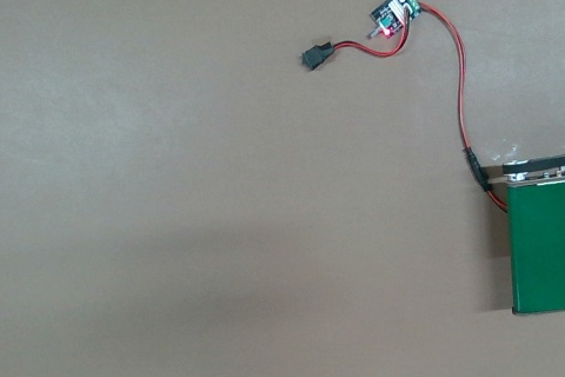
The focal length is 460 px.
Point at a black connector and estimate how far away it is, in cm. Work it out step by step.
Position in the image: (314, 57)
Edges: (304, 64), (330, 45)
Apparent size = sqrt((330 - 304)^2 + (64 - 45)^2) = 32 px
True size: about 3.8 cm
Distance = focal length * true size / apparent size = 460 * 3.8 / 32 = 54.6 cm
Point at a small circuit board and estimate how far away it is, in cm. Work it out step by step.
Position in the image: (401, 6)
Edges: (382, 3), (401, 27)
Apparent size = sqrt((401 - 382)^2 + (27 - 3)^2) = 31 px
True size: about 3.5 cm
Distance = focal length * true size / apparent size = 460 * 3.5 / 31 = 51.9 cm
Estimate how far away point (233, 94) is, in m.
0.553
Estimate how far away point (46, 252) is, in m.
0.598
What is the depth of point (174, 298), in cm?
60.6
